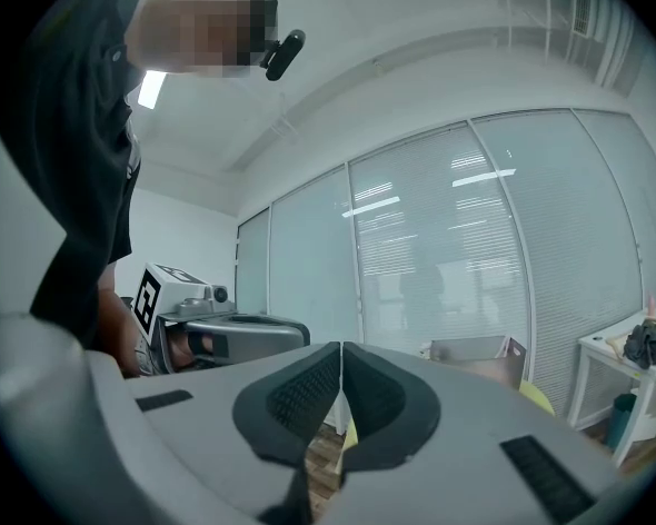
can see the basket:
yes
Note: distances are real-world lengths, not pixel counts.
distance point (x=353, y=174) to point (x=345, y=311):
1.14 meters
